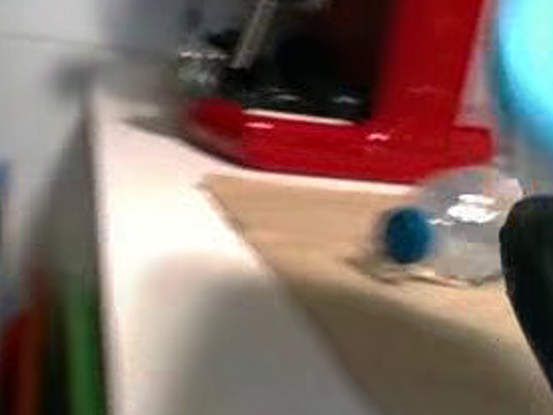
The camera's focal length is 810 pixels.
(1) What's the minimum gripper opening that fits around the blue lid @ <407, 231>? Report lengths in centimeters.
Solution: 2.4 cm wide.
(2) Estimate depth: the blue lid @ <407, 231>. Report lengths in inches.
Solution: It's about 15.9 in away.
